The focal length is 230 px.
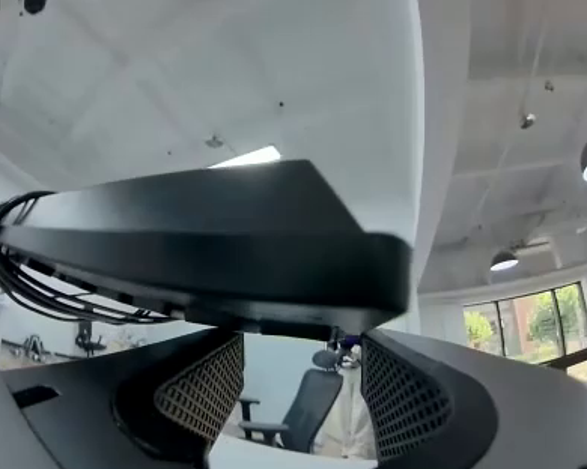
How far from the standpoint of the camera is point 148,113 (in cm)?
277.1

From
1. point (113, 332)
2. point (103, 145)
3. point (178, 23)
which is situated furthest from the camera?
point (113, 332)

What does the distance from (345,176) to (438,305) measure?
3.821 metres

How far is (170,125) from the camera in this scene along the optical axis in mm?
2979

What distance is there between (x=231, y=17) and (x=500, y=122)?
10.877ft

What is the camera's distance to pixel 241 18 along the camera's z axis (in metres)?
1.731

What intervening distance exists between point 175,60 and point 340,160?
8.734ft

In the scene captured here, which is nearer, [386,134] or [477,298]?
[386,134]

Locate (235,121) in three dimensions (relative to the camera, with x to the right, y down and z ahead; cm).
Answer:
(-81.7, -157.3, 290.6)

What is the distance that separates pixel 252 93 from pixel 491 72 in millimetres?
2737

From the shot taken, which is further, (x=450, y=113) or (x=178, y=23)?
(x=178, y=23)

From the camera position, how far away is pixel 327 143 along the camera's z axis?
311.7cm

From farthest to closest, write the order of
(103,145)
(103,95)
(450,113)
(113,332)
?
(113,332)
(103,145)
(103,95)
(450,113)

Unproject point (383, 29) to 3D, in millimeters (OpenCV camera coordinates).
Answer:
(887, -2044, 1681)

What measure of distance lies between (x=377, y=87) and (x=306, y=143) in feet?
4.093

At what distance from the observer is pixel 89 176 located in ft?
12.734

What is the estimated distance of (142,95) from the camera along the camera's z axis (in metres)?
2.498

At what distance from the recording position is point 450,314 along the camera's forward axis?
444.0cm

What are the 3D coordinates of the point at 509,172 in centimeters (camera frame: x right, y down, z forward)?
(333.8, -92.1, 262.7)

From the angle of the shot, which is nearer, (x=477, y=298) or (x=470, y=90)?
(x=470, y=90)

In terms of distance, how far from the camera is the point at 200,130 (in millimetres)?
3063

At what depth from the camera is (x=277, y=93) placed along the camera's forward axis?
8.254 feet

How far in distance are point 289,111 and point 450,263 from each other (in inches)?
186.53
